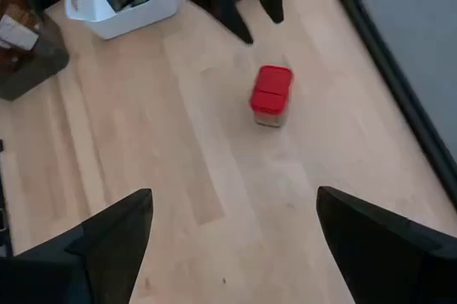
Along the approach vector, what's the offset from the TCP to the red-lidded spice box near (270, 96)? Use a full sentence.
Answer: The approach depth from the fingertips to the red-lidded spice box near (270, 96) is about 11 inches.
Is the gripper to the left of the red-lidded spice box near (270, 96) in the image?
Answer: yep
